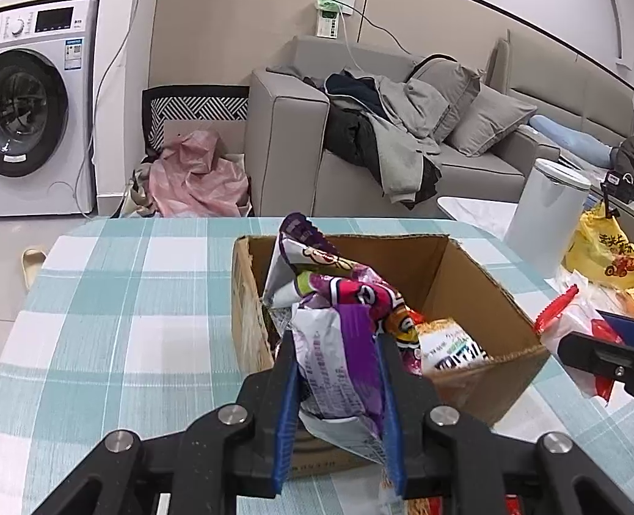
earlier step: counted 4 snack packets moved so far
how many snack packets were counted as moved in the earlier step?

4 packets

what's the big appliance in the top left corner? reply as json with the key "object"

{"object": "washing machine"}

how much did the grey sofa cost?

can't tell from the photo

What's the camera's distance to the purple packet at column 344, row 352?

11.3 cm

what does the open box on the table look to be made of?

cardboard

